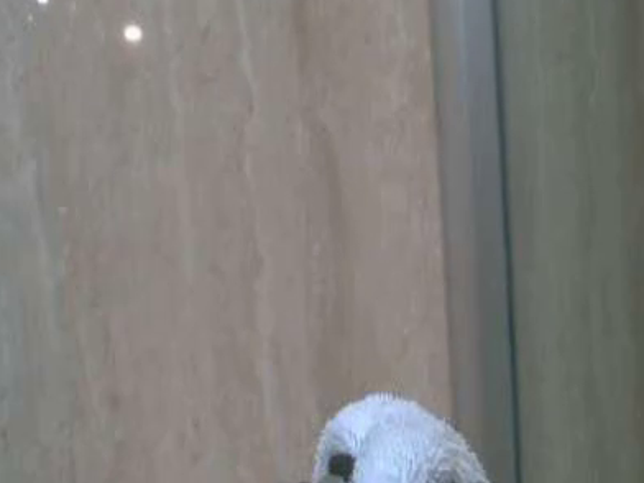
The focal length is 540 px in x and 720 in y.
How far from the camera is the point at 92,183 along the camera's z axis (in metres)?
0.335

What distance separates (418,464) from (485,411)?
19.5 cm

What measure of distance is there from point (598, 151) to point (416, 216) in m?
0.151

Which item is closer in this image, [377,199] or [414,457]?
[414,457]

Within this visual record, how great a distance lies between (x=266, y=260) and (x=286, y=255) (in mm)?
13

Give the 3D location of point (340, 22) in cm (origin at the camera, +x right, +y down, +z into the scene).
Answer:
(1.3, -10.7, 36.1)

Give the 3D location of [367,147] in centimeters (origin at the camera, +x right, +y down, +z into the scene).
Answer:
(3.1, -4.7, 36.4)

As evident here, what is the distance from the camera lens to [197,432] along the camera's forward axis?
345mm

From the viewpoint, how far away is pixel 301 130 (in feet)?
1.171

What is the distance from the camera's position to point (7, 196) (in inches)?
12.86

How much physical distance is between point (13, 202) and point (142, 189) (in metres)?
0.072

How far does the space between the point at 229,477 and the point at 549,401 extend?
240 mm

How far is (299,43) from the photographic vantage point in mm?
357

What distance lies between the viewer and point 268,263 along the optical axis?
1.158 ft

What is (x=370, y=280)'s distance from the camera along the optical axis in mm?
365

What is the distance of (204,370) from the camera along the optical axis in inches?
13.62

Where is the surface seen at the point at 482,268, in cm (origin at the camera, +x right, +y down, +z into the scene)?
(10.3, 1.3, 34.3)

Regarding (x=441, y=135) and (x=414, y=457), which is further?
(x=441, y=135)

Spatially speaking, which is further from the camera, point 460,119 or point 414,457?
point 460,119

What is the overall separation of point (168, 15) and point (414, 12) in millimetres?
159

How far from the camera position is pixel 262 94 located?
0.352 metres
